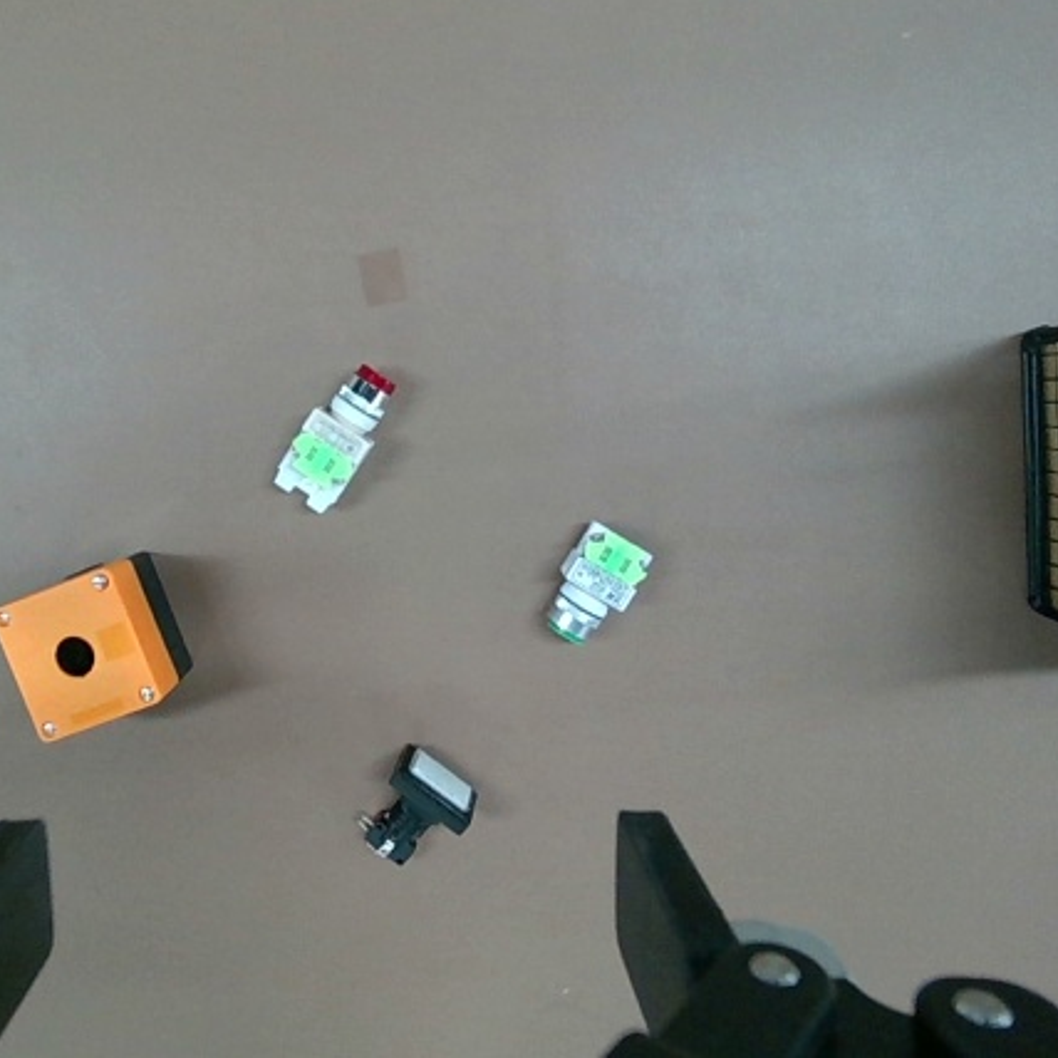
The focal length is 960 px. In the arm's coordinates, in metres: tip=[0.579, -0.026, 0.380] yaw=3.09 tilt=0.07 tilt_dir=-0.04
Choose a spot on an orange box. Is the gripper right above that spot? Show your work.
Orange box: pixel (97, 650)
Where the gripper would land: (430, 522)
Gap right in the image: about -0.172 m
Gap up in the image: about -0.057 m
Image right, in the arm's axes = (cos(yaw), sin(yaw)) = (cos(3.09), sin(3.09)) = (-0.999, 0.052)
Image up, in the arm's axes = (-sin(yaw), cos(yaw)) = (-0.052, -0.999)
Move = gap right * image right + gap up * image up = -0.172 * (-0.999, 0.052) + (-0.057) * (-0.052, -0.999) = (0.175, 0.048) m
Target = tip + move = (0.579, -0.026) + (0.175, 0.048) = (0.754, 0.022) m
Distance to move = sqrt(0.175^2 + 0.048^2) = 0.181 m
Lined up (within 0.02 m)? 0.181 >= 0.02, so no
